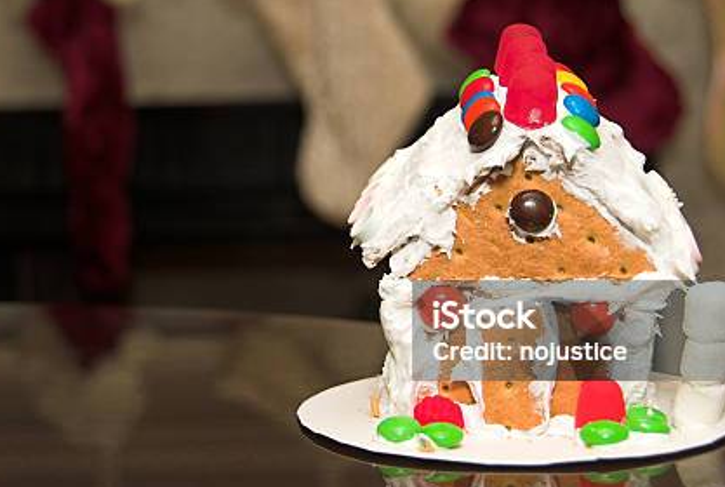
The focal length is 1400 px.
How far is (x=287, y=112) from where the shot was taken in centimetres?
256

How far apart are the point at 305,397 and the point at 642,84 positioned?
1476mm

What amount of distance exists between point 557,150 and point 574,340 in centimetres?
12

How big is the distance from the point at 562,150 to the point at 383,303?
0.51 feet

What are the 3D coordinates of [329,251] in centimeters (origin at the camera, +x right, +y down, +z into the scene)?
(-6, 1, 257)

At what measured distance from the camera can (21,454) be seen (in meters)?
0.88

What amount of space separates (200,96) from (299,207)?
0.90ft

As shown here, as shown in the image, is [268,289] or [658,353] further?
[268,289]

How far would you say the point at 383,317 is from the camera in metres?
0.94

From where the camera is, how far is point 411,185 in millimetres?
964

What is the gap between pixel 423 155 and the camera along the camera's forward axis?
0.98m

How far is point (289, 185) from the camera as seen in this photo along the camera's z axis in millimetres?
2554

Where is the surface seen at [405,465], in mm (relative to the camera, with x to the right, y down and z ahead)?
(26, 131, 831)

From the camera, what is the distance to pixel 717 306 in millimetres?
885

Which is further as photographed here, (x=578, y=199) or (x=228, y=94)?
(x=228, y=94)

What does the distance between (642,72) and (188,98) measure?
32.2 inches

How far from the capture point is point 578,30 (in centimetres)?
236

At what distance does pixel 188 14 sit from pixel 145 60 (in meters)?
0.12

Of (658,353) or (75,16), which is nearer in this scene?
(658,353)

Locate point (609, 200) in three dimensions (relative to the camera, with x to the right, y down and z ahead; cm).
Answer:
(16, -3, 92)

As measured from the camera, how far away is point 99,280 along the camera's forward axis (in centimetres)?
248
